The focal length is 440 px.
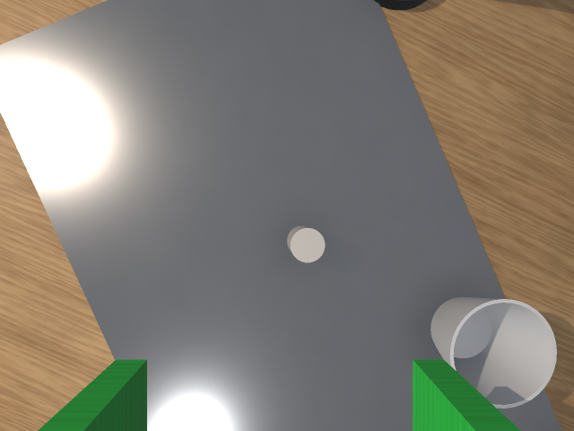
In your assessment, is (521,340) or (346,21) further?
(346,21)

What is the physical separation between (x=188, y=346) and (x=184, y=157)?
184 mm

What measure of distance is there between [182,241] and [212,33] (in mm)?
204

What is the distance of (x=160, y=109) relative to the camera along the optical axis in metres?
0.43

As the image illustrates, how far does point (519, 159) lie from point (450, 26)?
0.496ft

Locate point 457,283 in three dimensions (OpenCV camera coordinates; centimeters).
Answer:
(17.2, 6.8, 44.5)

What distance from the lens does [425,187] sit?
1.449 ft

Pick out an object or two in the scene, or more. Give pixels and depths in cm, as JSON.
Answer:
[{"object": "cup", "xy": [496, 347], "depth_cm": 43.1}, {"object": "cylinder", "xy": [306, 243], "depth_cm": 37.8}]

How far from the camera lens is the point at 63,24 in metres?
0.42

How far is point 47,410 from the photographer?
0.43 meters

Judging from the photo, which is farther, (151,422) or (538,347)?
(151,422)

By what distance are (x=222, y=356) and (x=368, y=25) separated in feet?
1.17

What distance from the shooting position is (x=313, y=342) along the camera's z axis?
1.437 feet

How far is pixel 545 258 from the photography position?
45.2 cm

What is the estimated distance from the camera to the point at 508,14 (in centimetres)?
44.7

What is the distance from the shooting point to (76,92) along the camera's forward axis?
16.68 inches

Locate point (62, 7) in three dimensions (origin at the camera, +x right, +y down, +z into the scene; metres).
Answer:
(-0.216, -0.200, 0.425)
